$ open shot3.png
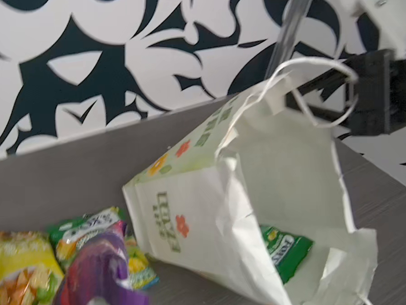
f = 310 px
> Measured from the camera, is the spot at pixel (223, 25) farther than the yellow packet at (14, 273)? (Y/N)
Y
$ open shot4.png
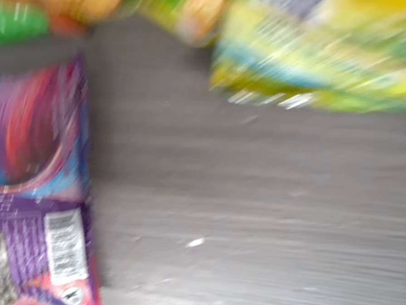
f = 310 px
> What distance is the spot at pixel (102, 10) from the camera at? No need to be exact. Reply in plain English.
In camera coordinates, the spot at pixel (102, 10) has a depth of 14 centimeters.
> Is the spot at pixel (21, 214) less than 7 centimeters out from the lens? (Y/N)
N
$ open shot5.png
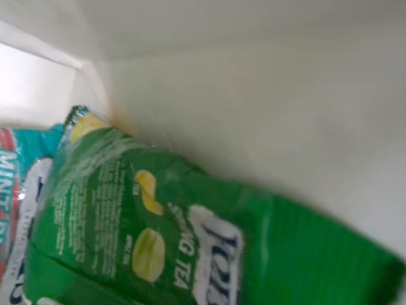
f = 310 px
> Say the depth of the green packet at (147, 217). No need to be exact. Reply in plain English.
The green packet at (147, 217) appears at a camera distance of 10 centimeters.
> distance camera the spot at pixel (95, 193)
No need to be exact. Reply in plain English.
From the viewpoint of this photo, the spot at pixel (95, 193) is 11 centimeters away.
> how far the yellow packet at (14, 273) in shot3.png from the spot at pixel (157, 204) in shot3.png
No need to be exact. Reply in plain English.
The spot at pixel (157, 204) in shot3.png lies at a distance from the yellow packet at (14, 273) in shot3.png of about 21 centimeters.
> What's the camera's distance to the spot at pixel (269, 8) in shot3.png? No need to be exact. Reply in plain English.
The distance between the lens and the spot at pixel (269, 8) in shot3.png is 86 centimeters.
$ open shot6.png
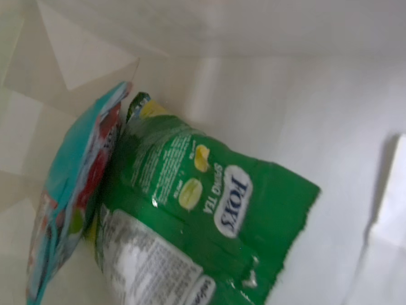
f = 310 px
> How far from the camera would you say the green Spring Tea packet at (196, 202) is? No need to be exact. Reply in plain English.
The green Spring Tea packet at (196, 202) has a depth from the camera of 17 centimeters.
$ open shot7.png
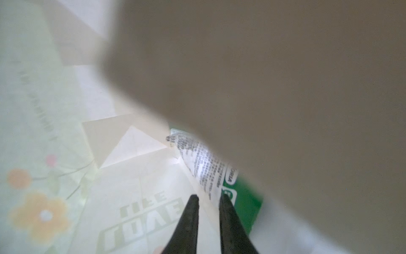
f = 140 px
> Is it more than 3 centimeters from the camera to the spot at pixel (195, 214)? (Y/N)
Y
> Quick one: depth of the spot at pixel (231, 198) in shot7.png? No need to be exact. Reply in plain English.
The camera is separated from the spot at pixel (231, 198) in shot7.png by 15 centimeters.
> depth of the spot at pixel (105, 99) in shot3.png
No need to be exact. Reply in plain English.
Along the camera's viewing axis, the spot at pixel (105, 99) in shot3.png is 69 centimeters out.
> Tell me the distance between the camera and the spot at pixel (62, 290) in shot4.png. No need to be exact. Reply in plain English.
Measured from the camera, the spot at pixel (62, 290) in shot4.png is 15 centimeters away.
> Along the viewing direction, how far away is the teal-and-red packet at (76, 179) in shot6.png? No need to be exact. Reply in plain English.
The camera is separated from the teal-and-red packet at (76, 179) in shot6.png by 15 centimeters.
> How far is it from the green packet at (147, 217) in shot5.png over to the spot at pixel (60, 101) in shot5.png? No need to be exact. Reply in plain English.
Taking depth into account, the green packet at (147, 217) in shot5.png and the spot at pixel (60, 101) in shot5.png are 12 centimeters apart.
